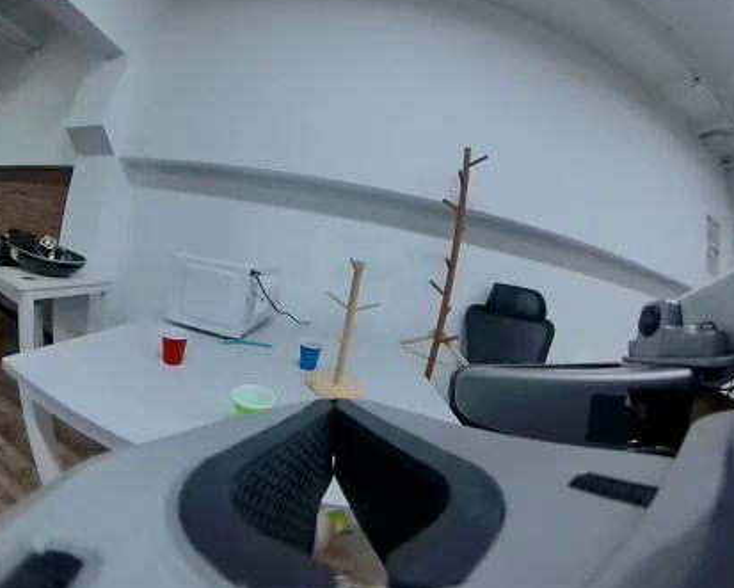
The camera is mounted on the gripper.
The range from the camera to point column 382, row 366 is 3.1 ft.
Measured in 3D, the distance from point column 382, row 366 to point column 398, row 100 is 4.4 ft.
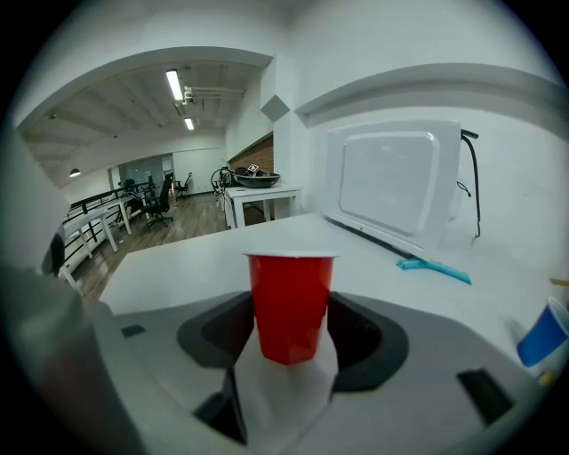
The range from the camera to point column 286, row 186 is 3.7 ft.
